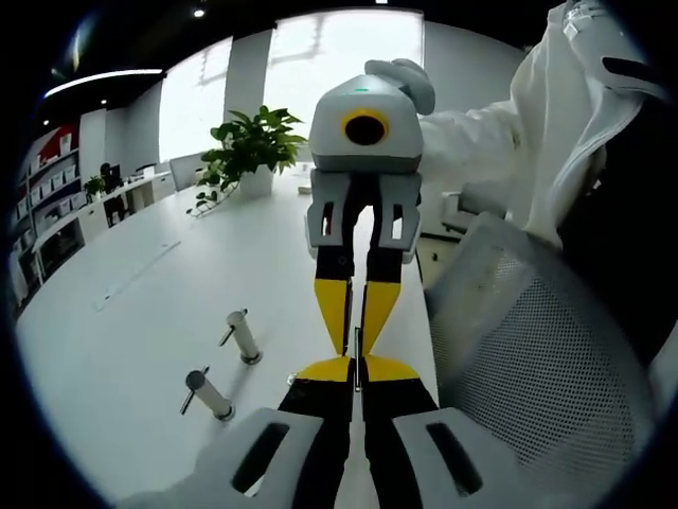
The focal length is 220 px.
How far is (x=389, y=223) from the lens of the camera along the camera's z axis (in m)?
0.146

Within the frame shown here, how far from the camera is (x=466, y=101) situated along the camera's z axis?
1725 mm

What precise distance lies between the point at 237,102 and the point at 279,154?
2.362 meters

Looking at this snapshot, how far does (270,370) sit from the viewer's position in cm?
21.2

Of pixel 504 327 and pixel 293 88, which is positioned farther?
pixel 293 88

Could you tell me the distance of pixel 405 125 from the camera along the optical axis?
0.114m

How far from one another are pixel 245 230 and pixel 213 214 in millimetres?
222

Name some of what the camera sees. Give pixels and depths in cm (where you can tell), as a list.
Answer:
- grey mesh chair (530,350)
- thin cotter pin (357,345): 12.9 cm
- potted plant (249,143): 66.9 cm

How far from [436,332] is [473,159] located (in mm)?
249

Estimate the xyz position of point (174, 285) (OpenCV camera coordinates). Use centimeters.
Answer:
(-32.3, 4.9, 30.6)

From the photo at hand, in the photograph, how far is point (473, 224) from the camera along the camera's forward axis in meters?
0.308

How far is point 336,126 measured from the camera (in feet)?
0.380

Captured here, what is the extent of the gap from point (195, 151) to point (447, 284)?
3786mm

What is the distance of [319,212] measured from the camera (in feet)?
0.499

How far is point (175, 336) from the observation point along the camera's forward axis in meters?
0.219

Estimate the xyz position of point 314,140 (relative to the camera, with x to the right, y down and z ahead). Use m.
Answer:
(-0.026, -0.077, 0.130)

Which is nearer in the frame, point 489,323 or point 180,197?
point 489,323

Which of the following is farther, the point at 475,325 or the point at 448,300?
the point at 448,300
